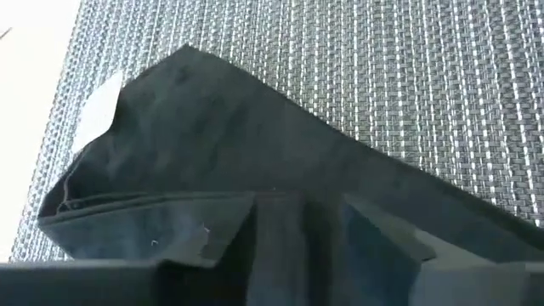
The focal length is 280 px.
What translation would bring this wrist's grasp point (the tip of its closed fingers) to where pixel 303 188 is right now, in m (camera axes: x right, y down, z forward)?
(0.005, -0.003, 0.027)

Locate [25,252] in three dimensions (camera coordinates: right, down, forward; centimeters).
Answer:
(-14.6, 5.7, 16.0)

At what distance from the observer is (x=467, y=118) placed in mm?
131

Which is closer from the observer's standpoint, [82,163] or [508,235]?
[508,235]

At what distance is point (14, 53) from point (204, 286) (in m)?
0.262

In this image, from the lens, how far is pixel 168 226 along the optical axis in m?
0.144

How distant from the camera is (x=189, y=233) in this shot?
14.1 centimetres

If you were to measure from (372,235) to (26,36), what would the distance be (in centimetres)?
27.9

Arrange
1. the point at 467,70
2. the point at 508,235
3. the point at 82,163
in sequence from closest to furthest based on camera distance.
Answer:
the point at 508,235 < the point at 467,70 < the point at 82,163

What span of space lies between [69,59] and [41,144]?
0.063 m

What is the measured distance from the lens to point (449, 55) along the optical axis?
14.0 cm

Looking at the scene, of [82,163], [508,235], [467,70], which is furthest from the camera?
[82,163]

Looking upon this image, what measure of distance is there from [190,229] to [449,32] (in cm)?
17.0

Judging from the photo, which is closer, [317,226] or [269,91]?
[317,226]

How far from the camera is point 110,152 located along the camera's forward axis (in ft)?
0.538

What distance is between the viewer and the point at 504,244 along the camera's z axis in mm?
114

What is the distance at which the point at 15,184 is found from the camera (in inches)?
6.88

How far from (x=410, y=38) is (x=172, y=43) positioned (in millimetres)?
143

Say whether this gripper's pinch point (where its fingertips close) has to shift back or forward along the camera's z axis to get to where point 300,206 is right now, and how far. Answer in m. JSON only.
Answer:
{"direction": "forward", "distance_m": 0.025}

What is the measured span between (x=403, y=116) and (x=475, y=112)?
33 mm

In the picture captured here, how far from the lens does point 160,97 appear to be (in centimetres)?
16.6

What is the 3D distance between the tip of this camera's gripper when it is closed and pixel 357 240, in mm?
28

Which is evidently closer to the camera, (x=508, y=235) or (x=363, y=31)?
(x=508, y=235)

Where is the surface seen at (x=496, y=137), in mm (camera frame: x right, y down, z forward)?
(103, -9, 126)

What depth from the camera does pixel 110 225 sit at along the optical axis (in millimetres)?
151

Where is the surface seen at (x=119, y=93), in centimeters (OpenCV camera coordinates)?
(-9.9, -4.0, 17.5)

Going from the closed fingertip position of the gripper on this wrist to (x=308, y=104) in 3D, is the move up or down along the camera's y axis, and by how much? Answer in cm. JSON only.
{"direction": "up", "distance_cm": 4.6}
